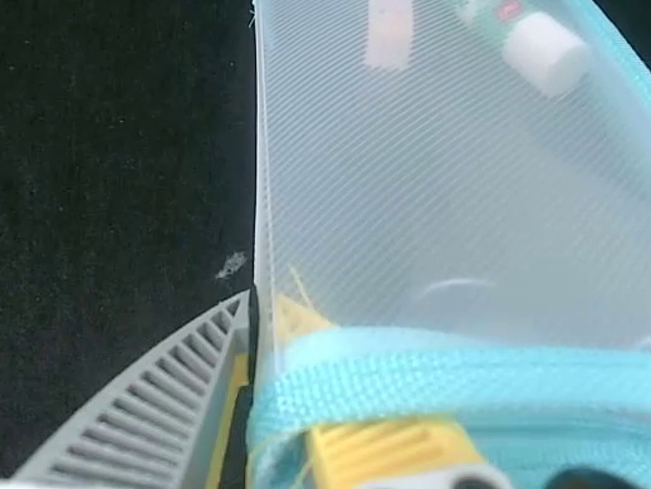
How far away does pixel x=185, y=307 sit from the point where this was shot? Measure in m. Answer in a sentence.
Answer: Measured from the camera, pixel x=185, y=307 is 0.254 m away.
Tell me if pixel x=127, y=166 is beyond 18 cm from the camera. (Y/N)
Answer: Y
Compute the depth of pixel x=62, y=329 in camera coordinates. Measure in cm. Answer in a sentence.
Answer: Pixel x=62, y=329 sits 25.2 cm from the camera.
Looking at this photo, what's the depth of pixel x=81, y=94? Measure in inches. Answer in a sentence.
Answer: The z-distance from the camera to pixel x=81, y=94 is 9.2 in.
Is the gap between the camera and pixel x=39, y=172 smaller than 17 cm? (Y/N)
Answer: N
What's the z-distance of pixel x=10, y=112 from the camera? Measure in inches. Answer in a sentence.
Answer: Pixel x=10, y=112 lies at roughly 9.2 in from the camera.
